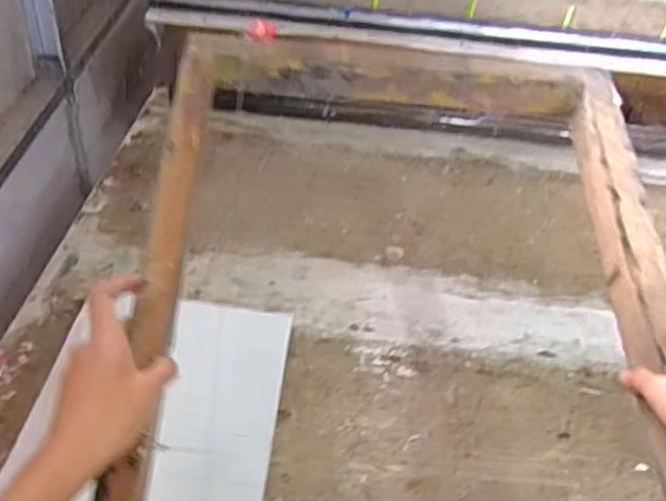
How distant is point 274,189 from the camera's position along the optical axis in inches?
34.64

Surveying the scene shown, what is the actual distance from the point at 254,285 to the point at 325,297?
83 mm

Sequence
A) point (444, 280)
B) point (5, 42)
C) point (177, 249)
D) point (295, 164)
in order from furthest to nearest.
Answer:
point (5, 42) → point (295, 164) → point (444, 280) → point (177, 249)

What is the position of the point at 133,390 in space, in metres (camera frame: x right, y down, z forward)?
(-0.120, 0.084, 0.372)

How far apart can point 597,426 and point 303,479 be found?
0.960ft

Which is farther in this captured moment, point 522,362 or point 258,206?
point 258,206

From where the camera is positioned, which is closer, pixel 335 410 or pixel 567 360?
pixel 335 410

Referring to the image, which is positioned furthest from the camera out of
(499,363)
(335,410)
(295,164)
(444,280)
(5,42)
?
(5,42)

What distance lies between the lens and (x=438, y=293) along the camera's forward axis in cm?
75.9

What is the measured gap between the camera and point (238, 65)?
625 mm

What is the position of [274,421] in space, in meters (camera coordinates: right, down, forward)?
(-0.054, 0.160, 0.585)

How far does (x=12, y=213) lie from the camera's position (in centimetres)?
121.0

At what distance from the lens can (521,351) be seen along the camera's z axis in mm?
706

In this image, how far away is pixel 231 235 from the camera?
79.2cm

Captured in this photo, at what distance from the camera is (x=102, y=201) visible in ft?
2.715

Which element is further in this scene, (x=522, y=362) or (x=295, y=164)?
(x=295, y=164)

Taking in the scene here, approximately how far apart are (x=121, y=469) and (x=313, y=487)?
0.218 meters

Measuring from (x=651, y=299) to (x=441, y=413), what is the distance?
21.3cm

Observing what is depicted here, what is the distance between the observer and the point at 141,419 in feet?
1.220

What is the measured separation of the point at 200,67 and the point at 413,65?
0.655 feet

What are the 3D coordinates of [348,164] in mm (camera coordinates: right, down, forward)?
(20, -122, 961)

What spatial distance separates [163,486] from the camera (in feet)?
1.685

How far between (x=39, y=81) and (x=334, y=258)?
0.982 metres
